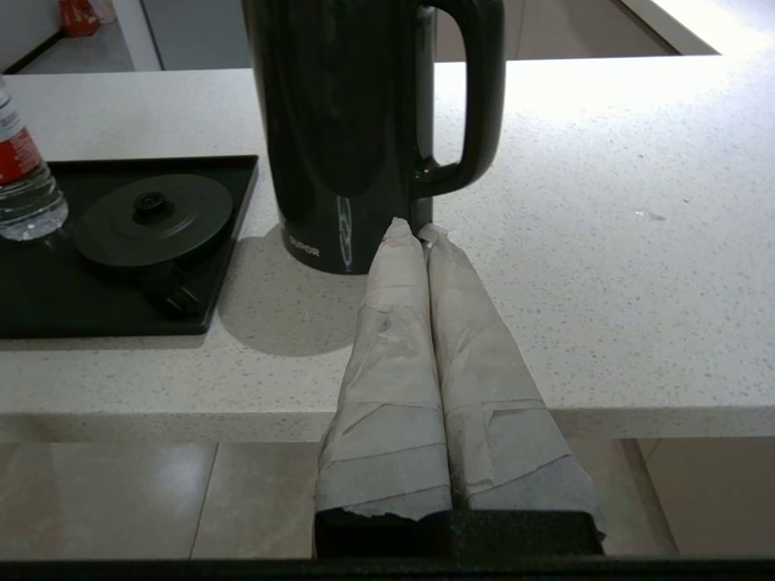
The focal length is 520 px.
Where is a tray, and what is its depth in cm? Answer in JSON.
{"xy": [17, 291], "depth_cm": 43.2}
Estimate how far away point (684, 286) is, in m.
0.409
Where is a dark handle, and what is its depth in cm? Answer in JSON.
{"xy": [476, 33], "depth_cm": 28.6}
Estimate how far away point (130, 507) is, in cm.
119.9
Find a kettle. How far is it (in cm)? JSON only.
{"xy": [343, 51], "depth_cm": 31.0}
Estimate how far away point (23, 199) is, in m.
0.458
